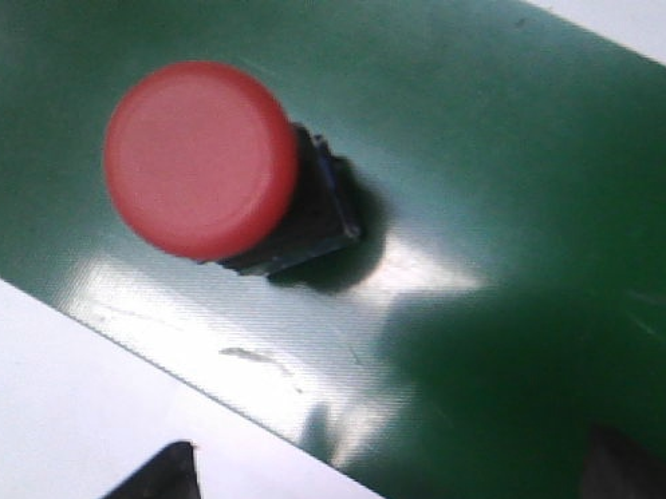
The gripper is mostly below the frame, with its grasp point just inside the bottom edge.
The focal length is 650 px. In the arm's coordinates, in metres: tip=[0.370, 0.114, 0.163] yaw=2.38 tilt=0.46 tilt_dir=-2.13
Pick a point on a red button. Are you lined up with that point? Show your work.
Red button: at (200, 153)
Going straight down, the gripper lands at: (421, 437)
Offset right in the picture ~ -0.036 m
Offset up in the picture ~ 0.062 m
Picture right, in the arm's axes = (cos(yaw), sin(yaw)) = (cos(2.38), sin(2.38)) = (-0.724, 0.690)
Picture up, in the arm's axes = (-sin(yaw), cos(yaw)) = (-0.690, -0.724)
Move = offset right * picture right + offset up * picture up = -0.036 * (-0.724, 0.690) + 0.062 * (-0.690, -0.724) = (-0.017, -0.070) m
Target = tip + move = (0.370, 0.114) + (-0.017, -0.070) = (0.353, 0.044) m
Distance to move = sqrt((-0.017)**2 + (-0.070)**2) = 0.072 m
Lined up (within 0.02 m)? 0.072 >= 0.02, so no
